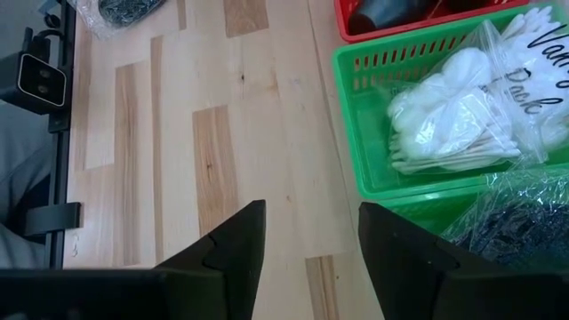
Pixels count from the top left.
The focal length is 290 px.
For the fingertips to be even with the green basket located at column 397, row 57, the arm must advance 6in.
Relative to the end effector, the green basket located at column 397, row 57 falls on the right.
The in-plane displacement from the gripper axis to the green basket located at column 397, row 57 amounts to 3in to the right and 2in up.
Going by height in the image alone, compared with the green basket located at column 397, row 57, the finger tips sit lower.
